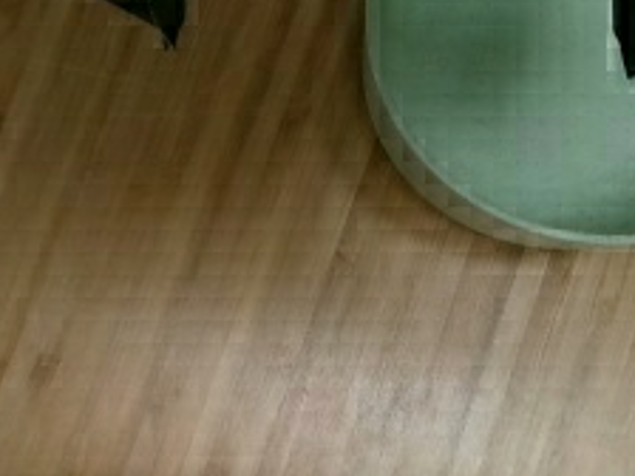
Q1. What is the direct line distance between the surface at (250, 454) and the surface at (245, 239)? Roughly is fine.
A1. 6 centimeters.

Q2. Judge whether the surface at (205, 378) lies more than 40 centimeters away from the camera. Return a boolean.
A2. False

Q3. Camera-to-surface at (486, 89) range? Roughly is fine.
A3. 26 centimeters.

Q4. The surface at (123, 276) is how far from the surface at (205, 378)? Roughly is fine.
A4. 4 centimeters.

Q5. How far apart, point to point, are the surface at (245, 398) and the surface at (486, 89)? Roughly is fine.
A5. 12 centimeters.

